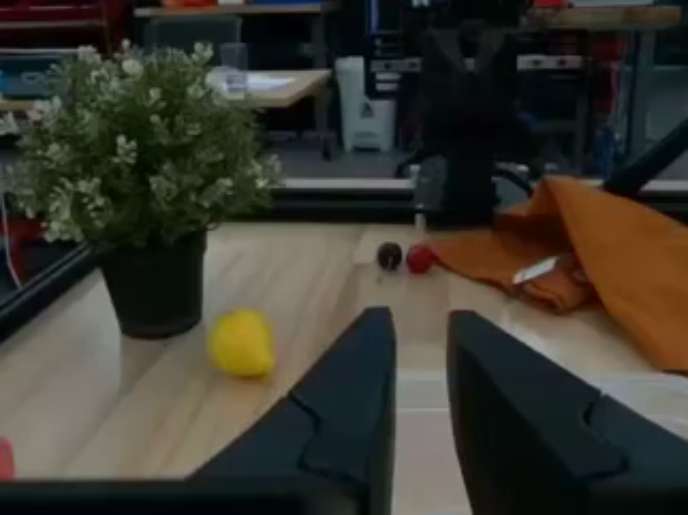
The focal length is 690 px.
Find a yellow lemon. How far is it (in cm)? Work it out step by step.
Location: (238, 340)
Endpoints: (242, 310), (242, 377)
Apparent span = 377 − 310 = 67 px
Real span ≈ 4.5 cm
Distance = focal length × real span / apparent span = 690 × 4.5 / 67 = 46.3 cm
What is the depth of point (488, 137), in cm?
72.9
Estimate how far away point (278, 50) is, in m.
5.188
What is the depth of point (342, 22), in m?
5.231
